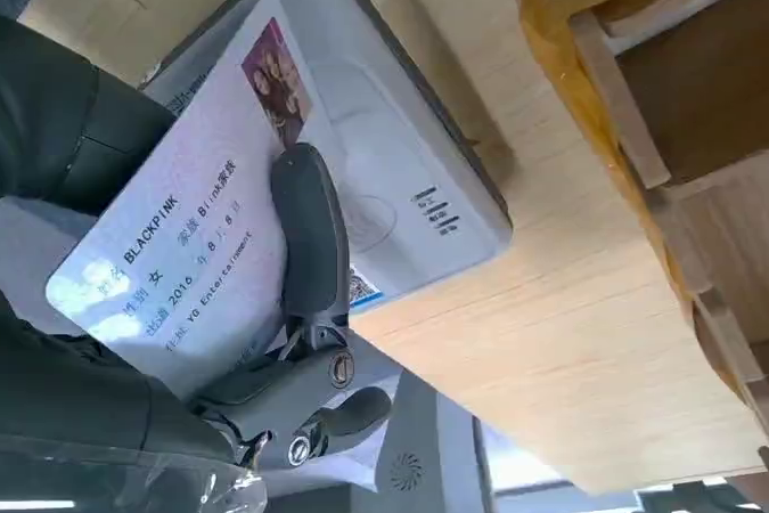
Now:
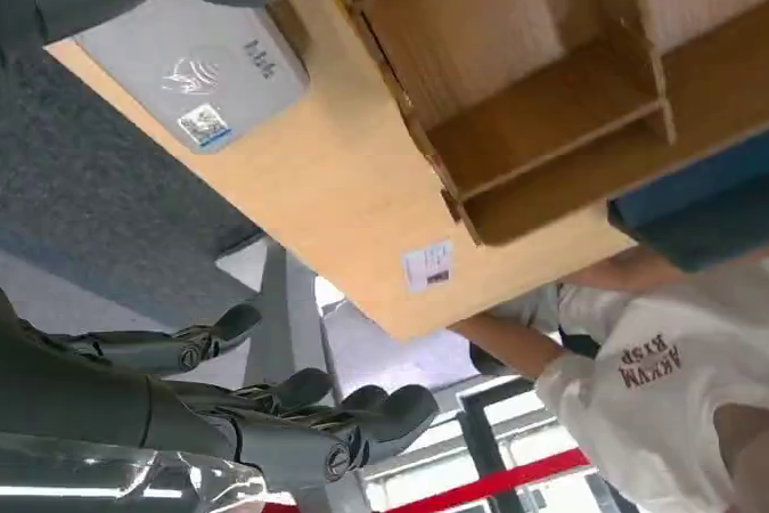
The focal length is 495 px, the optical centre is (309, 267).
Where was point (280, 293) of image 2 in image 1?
hidden
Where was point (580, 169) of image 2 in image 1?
out of view
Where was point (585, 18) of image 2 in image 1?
out of view
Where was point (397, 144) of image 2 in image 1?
[632, 294]
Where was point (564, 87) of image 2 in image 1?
out of view
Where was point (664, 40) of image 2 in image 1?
out of view
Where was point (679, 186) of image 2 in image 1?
out of view
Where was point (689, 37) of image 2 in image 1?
out of view
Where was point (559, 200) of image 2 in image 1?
out of view
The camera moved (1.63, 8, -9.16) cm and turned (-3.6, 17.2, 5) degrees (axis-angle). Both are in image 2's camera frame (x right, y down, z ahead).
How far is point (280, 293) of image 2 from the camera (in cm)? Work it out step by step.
Match in image 1: hidden, so can't triangulate
Depth by eye ≈ 144.8 cm
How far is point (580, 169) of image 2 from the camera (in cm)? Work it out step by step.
Match in image 1: out of view, so can't triangulate
Depth by eye ≈ 24.2 cm
